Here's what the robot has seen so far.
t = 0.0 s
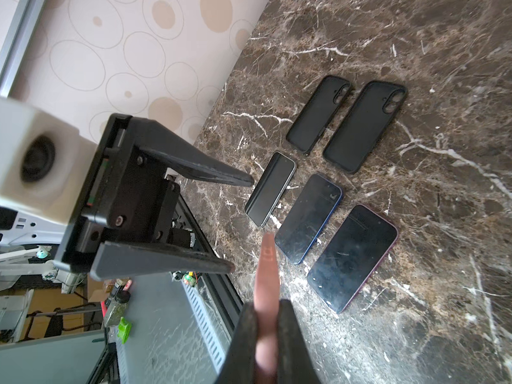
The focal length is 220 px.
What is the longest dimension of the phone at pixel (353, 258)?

14.7 centimeters.

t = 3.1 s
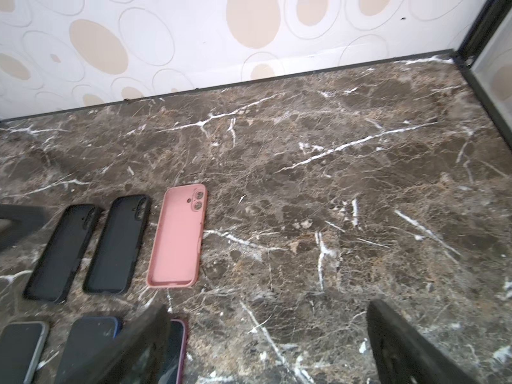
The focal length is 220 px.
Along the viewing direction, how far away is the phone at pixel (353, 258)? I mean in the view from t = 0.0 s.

31.6 centimeters.

